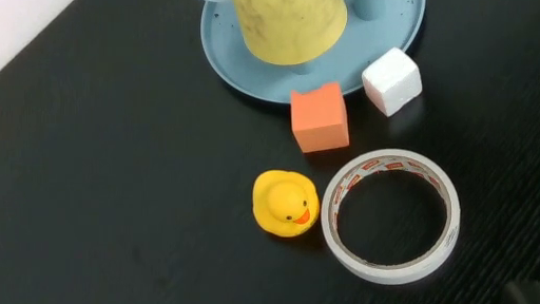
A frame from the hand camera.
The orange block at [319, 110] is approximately 4.1 cm in width.
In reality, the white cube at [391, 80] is 4.4 cm wide.
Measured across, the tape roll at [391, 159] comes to 9.4 cm.
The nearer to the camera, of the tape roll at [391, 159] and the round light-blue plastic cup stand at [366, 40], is the tape roll.
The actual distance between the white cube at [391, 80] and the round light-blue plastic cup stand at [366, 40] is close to 7.6 cm.
